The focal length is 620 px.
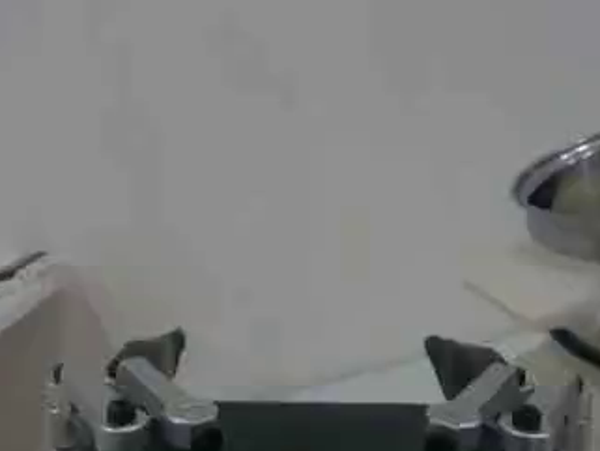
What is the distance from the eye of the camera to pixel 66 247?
0.70m

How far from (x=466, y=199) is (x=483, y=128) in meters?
0.07

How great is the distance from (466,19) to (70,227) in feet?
1.59

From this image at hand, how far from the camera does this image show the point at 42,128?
68.2cm

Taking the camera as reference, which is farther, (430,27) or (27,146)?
(27,146)

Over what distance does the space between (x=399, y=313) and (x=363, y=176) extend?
6.07 inches

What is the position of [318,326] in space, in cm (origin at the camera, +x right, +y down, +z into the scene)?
(2.0, 11.1, 69.2)

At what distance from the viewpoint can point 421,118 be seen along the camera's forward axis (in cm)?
64.0

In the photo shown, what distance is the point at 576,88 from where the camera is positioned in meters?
0.61

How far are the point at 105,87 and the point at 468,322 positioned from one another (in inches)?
18.57

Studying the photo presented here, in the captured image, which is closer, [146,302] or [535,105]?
[535,105]

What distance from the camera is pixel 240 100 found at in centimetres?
65.5

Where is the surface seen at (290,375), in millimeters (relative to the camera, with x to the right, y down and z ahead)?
(-11, 168, 705)

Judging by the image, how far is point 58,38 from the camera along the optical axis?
0.66 meters

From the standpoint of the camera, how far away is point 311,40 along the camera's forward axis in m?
0.64

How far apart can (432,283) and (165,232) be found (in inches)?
11.75

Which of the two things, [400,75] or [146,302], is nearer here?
[400,75]

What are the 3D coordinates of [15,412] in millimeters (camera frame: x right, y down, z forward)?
(-342, 224, 739)

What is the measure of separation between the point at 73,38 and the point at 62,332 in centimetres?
33.7

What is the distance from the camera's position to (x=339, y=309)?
0.69 m

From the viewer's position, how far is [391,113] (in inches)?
25.26
